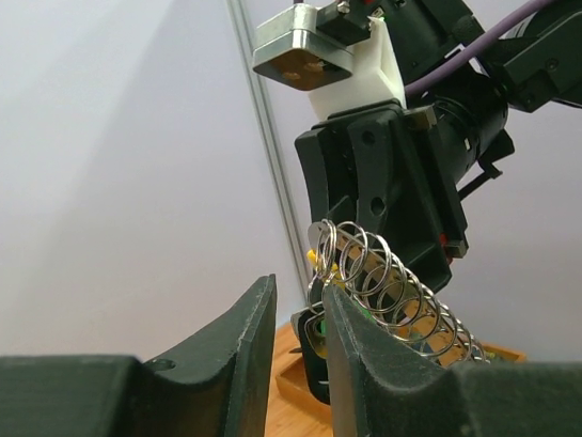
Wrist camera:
The spot at pixel (49, 204) is further than the spot at pixel (506, 73) by how much? Round it.
Answer: Around 50 centimeters.
If you measured from the camera, how much farther would the spot at pixel (572, 282) be than the spot at pixel (463, 43)? Round it.
Answer: Around 37 centimeters.
Range to the spot at pixel (253, 100)? Round it.
Answer: Around 101 centimeters.
Judge whether the spot at pixel (498, 340) lies more than 200 centimeters away from the camera. Write 1 for yes and 0 for no.
Answer: 0
Range to the spot at pixel (227, 2)? Round it.
Answer: Around 96 centimeters.
